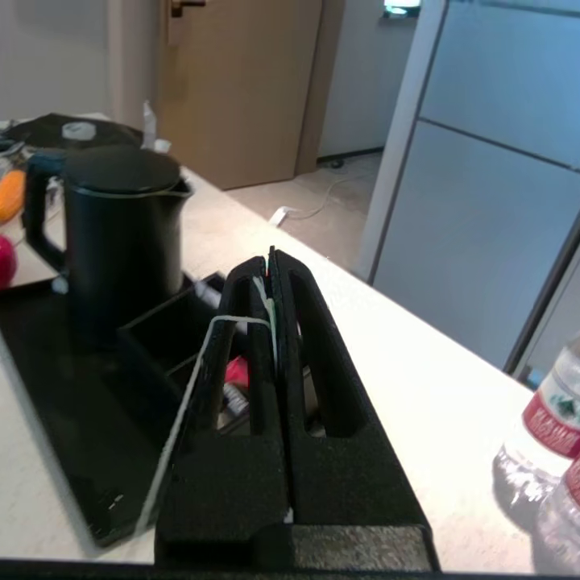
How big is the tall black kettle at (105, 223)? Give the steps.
Actual size: about 21.7 cm
Edges: (96, 346), (112, 146)
Size in the image = sqrt((112 - 96)^2 + (346 - 146)^2) = 201 px
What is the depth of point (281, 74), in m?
2.942
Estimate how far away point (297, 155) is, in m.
3.266
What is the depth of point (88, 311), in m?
0.560
